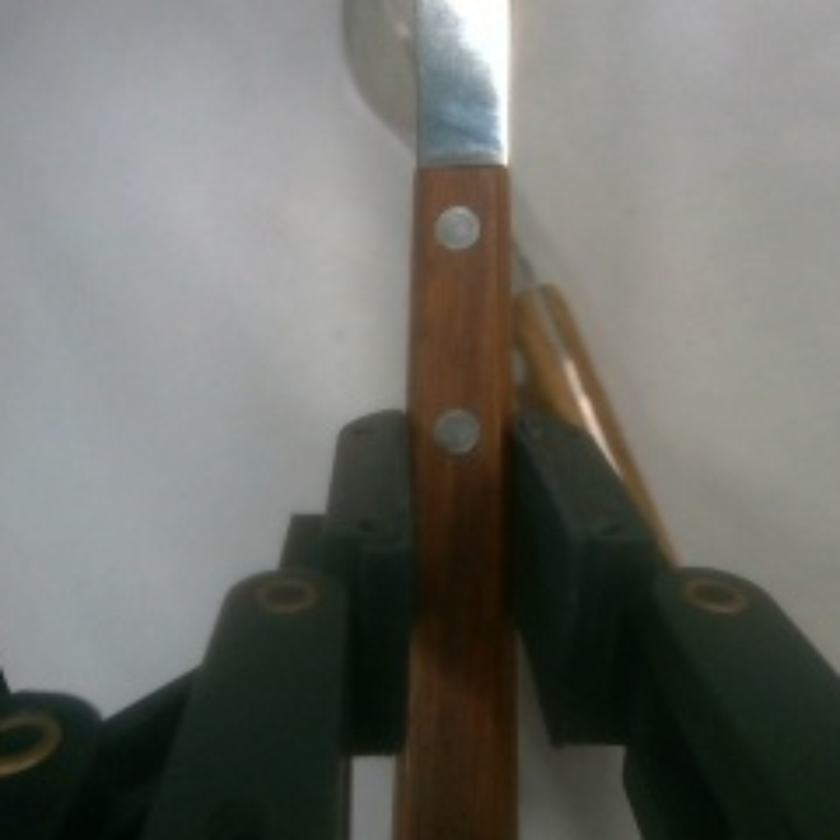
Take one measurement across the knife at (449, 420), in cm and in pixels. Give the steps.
True span ~ 1.2 cm
Opposite edges: (411, 420), (509, 420)
Span in pixels = 509 - 411 = 98 px
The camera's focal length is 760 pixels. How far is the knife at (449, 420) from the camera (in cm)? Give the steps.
Distance = focal length * true span / span in pixels = 760 * 1.2 / 98 = 9.3 cm
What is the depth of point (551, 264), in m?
0.14
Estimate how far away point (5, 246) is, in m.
0.17
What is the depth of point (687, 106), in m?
0.14
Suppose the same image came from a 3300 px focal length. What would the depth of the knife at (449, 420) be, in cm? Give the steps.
Distance = focal length * true span / span in pixels = 3300 * 1.2 / 98 = 40.4 cm
